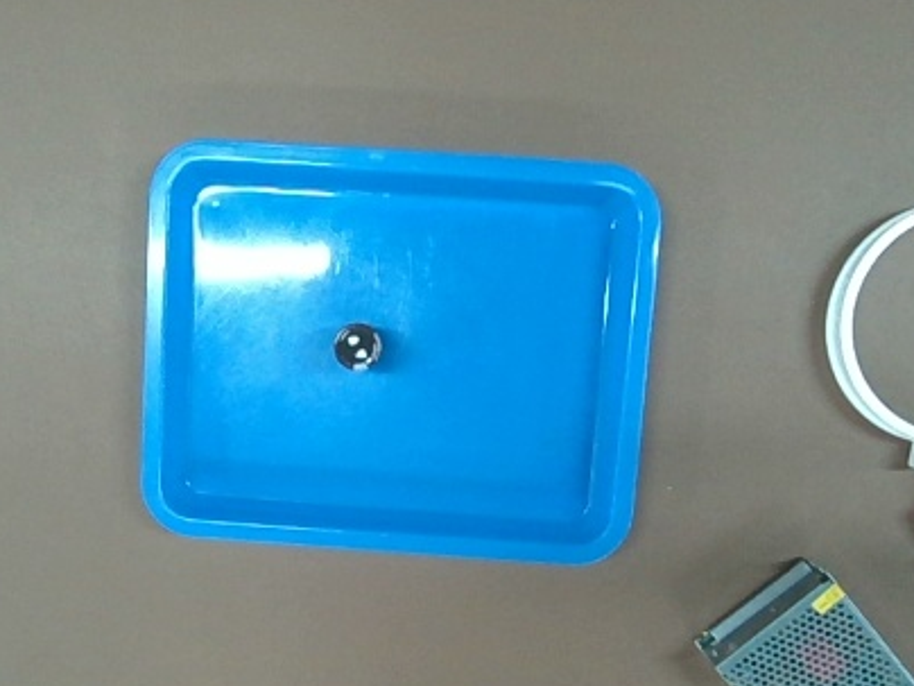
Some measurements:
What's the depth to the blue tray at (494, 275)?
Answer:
roughly 60.1 centimetres
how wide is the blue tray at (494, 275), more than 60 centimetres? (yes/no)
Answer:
no
